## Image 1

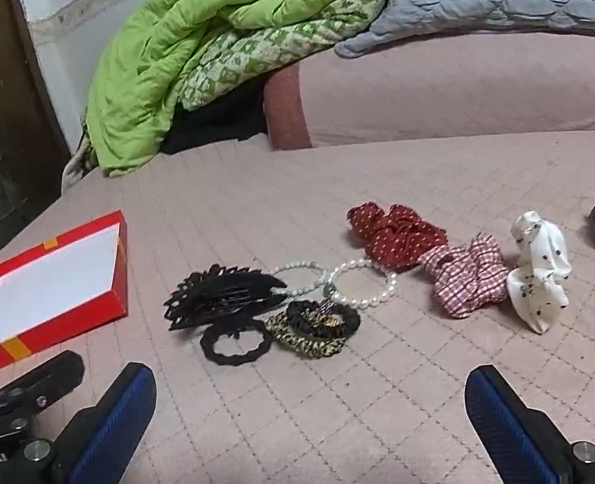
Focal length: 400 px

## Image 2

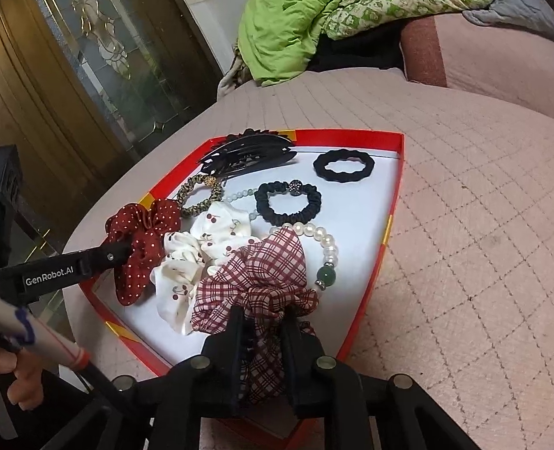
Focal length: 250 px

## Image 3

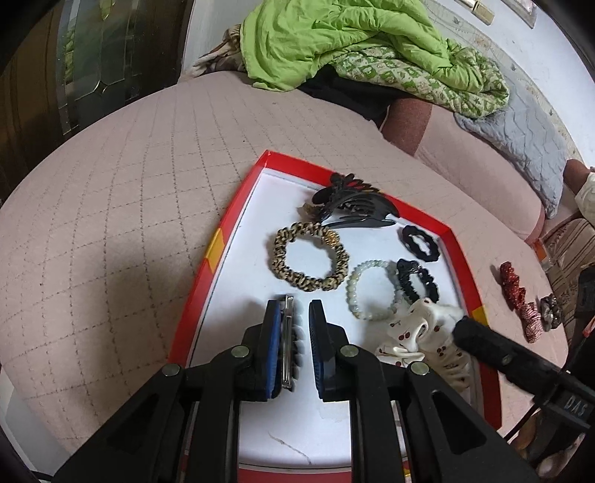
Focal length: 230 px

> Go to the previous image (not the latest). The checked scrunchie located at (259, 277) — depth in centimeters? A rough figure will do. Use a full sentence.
The checked scrunchie located at (259, 277) sits 12 centimetres from the camera.
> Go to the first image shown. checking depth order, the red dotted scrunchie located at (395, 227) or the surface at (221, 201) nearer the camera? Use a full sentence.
For the red dotted scrunchie located at (395, 227) versus the surface at (221, 201), closer to the camera is the red dotted scrunchie located at (395, 227).
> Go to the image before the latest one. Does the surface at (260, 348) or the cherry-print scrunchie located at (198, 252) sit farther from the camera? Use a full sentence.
Comparing how far the surface at (260, 348) and the cherry-print scrunchie located at (198, 252) are from the camera, the farther is the cherry-print scrunchie located at (198, 252).
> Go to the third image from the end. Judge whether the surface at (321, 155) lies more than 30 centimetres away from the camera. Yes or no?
yes
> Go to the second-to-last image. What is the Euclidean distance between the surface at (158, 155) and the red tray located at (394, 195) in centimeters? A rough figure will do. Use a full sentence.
As the crow flies, the surface at (158, 155) to the red tray located at (394, 195) is 53 centimetres.
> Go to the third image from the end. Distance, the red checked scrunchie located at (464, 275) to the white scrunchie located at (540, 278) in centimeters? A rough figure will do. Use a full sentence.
The Euclidean distance from the red checked scrunchie located at (464, 275) to the white scrunchie located at (540, 278) measures 7 centimetres.
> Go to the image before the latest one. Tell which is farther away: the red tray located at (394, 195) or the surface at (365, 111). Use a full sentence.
Checking the red tray located at (394, 195) against the surface at (365, 111), the farther from the camera turns out to be the surface at (365, 111).
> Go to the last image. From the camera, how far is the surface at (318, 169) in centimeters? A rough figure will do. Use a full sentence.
The surface at (318, 169) is at a depth of 23 centimetres.
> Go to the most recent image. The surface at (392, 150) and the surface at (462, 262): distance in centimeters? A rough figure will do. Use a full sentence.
The segment joining the surface at (392, 150) and the surface at (462, 262) has a length of 35 centimetres.
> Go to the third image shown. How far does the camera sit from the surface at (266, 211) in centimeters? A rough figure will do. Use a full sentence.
Relative to the camera, the surface at (266, 211) sits at a depth of 20 centimetres.
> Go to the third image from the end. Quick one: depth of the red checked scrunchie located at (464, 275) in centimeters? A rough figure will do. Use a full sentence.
The distance between the lens and the red checked scrunchie located at (464, 275) is 29 centimetres.
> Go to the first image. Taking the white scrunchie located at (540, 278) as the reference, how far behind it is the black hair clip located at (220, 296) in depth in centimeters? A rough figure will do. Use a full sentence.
The depth gap between the white scrunchie located at (540, 278) and the farther black hair clip located at (220, 296) is 11 centimetres.
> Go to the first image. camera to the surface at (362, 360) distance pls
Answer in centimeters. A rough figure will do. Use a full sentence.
The surface at (362, 360) is at a depth of 27 centimetres.
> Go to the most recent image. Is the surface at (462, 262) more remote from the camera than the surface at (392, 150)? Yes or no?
no
